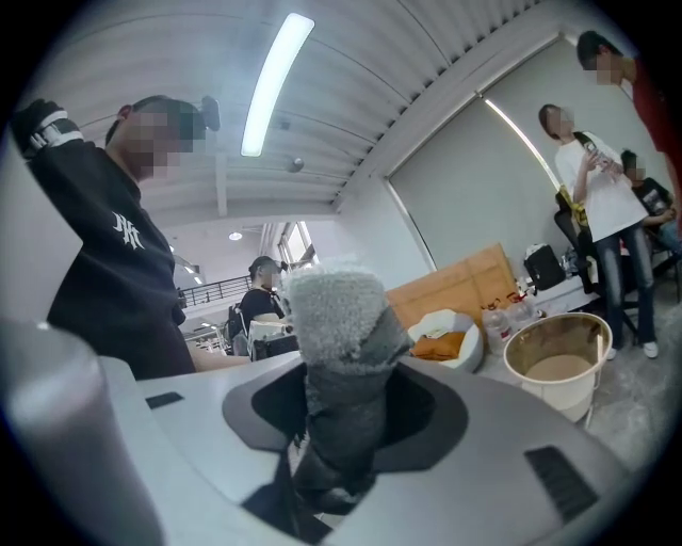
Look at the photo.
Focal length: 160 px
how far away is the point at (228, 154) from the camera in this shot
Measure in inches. 50.4
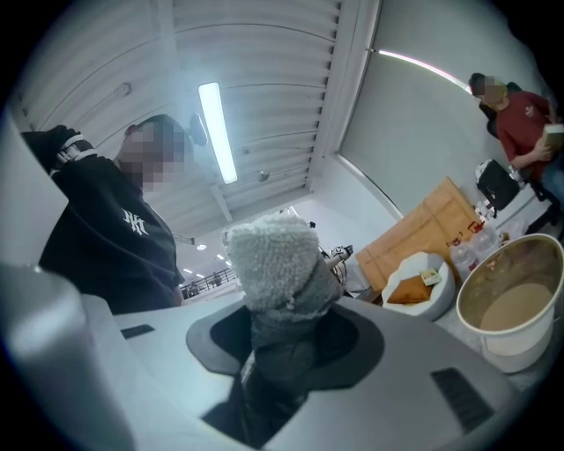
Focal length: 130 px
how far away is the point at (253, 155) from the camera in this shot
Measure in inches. 76.3
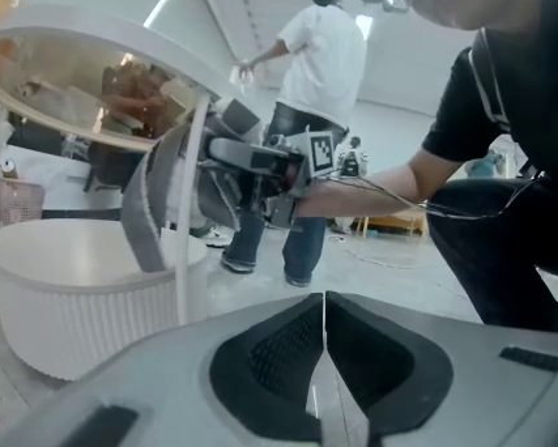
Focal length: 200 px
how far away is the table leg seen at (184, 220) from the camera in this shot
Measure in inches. 7.8
